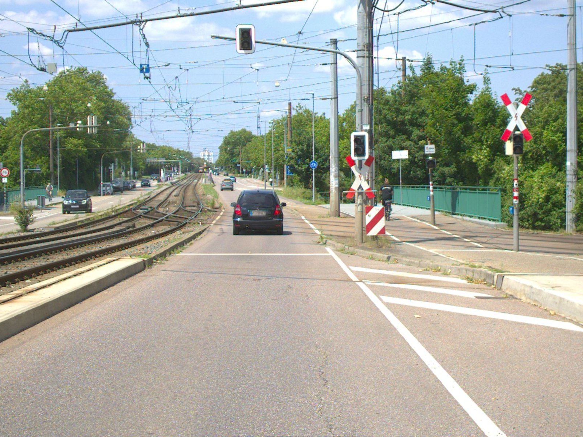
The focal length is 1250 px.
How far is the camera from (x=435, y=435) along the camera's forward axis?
7985 mm

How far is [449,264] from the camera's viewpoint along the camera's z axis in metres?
25.5

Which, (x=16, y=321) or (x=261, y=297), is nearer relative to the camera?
(x=16, y=321)

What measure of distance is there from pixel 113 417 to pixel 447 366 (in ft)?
12.3

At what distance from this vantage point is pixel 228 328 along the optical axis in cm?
1442

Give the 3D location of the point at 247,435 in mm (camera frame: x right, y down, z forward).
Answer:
(-286, 1389, 8061)

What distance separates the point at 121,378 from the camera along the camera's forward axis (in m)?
10.6

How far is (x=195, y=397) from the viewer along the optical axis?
950cm

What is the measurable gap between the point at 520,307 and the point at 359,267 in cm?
933

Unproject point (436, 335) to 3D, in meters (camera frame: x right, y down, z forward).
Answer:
(1.61, 1.29, 13.86)

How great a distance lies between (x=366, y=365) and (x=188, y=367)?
160 centimetres

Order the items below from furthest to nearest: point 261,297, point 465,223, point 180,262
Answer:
point 465,223, point 180,262, point 261,297

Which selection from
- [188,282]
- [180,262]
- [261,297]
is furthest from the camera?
[180,262]

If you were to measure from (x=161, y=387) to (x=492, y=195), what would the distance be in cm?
4133

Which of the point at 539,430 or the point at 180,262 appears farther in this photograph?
the point at 180,262

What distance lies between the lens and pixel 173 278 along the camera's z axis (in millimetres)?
23141

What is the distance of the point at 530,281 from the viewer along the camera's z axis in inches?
750

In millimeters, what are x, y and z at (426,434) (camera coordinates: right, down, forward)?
(868, 1383, 8044)

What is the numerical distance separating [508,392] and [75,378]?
3.60 metres

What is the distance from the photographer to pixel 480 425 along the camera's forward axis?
8386 millimetres

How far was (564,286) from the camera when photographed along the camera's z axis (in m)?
17.8

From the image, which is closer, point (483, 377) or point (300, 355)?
point (483, 377)

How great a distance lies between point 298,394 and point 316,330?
4.42m
